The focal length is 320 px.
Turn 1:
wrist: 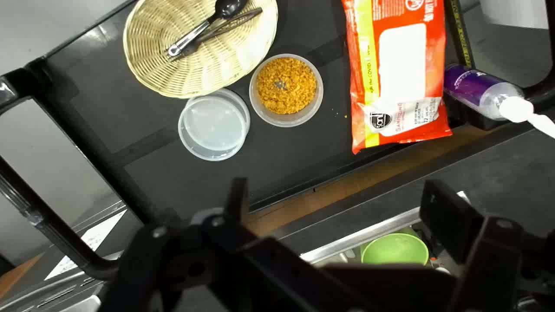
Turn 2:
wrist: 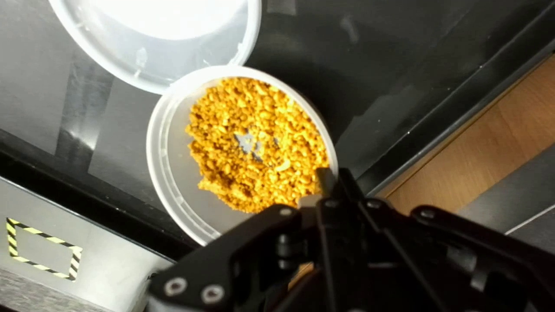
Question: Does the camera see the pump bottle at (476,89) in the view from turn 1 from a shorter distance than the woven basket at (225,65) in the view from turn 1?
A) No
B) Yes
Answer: B)

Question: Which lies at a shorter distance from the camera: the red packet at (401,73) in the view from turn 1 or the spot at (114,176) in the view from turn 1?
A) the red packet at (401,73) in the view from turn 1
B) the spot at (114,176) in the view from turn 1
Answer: A)

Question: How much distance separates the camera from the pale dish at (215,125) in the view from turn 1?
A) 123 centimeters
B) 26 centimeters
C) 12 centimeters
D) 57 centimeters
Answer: D)

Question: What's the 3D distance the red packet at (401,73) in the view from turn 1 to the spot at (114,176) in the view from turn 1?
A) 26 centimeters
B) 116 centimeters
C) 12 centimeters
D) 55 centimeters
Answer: D)

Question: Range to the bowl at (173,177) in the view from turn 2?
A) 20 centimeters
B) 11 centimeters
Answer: A)

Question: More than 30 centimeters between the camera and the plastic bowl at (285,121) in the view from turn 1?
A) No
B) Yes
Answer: B)

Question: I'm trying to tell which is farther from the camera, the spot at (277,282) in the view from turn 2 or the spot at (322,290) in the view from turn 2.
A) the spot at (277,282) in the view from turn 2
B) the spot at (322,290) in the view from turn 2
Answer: A)

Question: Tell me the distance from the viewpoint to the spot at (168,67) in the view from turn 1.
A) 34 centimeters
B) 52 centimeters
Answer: B)

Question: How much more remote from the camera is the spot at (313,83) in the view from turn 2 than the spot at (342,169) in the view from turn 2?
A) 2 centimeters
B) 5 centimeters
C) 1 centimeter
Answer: B)

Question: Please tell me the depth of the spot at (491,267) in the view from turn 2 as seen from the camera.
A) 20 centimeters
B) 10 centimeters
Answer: B)

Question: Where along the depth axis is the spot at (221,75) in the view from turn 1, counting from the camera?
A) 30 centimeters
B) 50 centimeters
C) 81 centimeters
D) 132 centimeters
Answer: B)

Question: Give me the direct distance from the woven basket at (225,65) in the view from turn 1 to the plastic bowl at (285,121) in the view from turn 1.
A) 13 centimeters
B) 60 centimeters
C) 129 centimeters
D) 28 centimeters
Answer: A)

